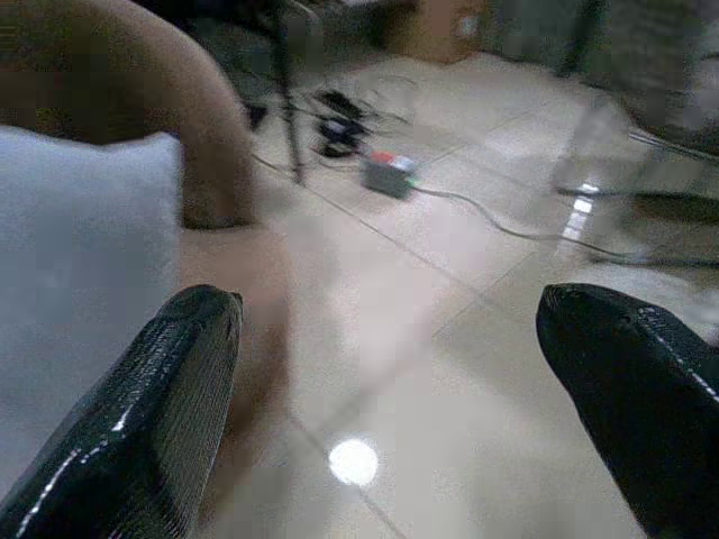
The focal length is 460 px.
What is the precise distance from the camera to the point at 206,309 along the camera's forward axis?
0.080 metres

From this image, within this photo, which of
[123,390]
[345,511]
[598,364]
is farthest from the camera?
[345,511]

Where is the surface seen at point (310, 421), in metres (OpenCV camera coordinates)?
(-0.097, 0.303, 0.882)

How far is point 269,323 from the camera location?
25.21 inches

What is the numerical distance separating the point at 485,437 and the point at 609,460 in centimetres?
83.5

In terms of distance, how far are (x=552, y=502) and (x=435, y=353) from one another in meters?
0.342

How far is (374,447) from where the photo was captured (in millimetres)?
841

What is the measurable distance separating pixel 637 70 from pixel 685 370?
1.175 metres

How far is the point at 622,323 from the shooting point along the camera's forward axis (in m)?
0.075

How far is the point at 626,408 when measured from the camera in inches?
2.92

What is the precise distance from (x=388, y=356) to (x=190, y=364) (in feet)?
3.061

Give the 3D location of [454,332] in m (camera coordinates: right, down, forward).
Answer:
(0.209, 0.151, 1.018)

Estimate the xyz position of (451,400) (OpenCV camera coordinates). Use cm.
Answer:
(17.8, 26.6, 89.9)

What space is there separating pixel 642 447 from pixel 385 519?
0.796 meters

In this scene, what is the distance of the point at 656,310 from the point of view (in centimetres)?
7.7

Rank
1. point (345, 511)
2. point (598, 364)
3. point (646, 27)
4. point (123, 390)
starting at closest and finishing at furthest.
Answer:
point (123, 390) → point (598, 364) → point (345, 511) → point (646, 27)

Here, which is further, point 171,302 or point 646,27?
point 646,27

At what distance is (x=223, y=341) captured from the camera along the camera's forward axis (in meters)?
0.086

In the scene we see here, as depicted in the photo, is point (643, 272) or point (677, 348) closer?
point (677, 348)

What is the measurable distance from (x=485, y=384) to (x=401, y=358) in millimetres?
179

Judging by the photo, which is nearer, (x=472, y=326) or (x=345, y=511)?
(x=345, y=511)

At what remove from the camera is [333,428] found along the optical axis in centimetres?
87.1

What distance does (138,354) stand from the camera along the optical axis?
66 millimetres
